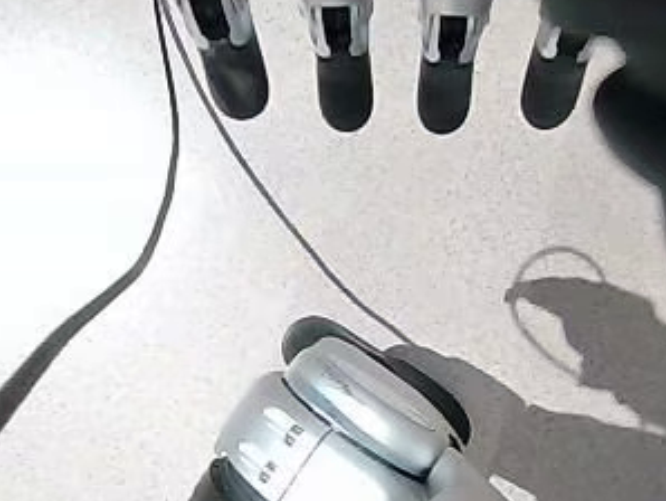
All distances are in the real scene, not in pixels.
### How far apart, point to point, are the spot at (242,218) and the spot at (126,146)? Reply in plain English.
The spot at (126,146) lies at a distance from the spot at (242,218) of about 11.3 centimeters.

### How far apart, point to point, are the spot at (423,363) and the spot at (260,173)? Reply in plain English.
The spot at (260,173) lies at a distance from the spot at (423,363) of about 24.5 centimeters.

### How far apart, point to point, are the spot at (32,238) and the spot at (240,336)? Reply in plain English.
The spot at (240,336) lies at a distance from the spot at (32,238) of about 19.1 centimeters.

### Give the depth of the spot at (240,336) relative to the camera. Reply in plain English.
Relative to the camera, the spot at (240,336) sits at a depth of 61.2 centimeters.

